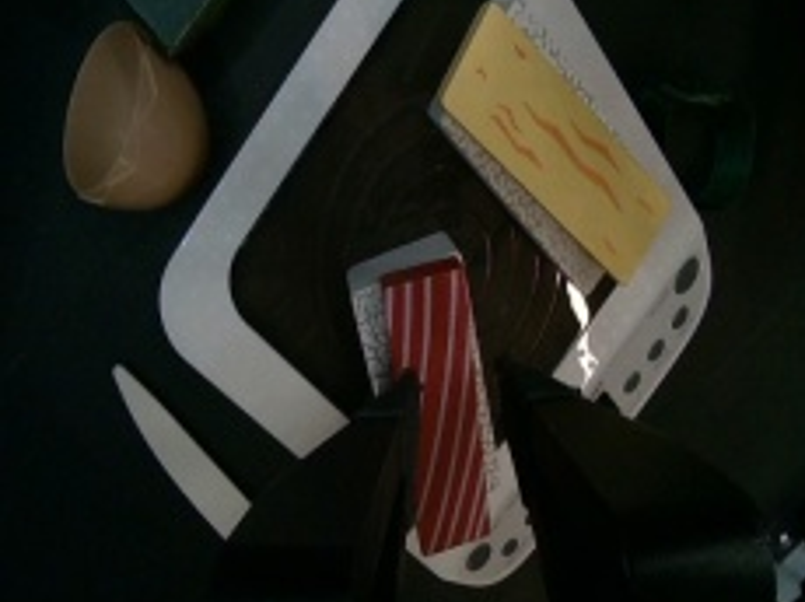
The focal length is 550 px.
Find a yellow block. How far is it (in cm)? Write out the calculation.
Pixel: (498, 89)
Edge pixels: (464, 49), (652, 237)
Size in the image = sqrt((652 - 464)^2 + (237 - 49)^2) = 266 px
Physical size: about 7.8 cm
Depth = focal length * physical size / size in the image = 550 * 7.8 / 266 = 16.1 cm
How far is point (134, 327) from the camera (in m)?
0.204
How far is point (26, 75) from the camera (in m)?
0.176
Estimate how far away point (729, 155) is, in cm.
22.6
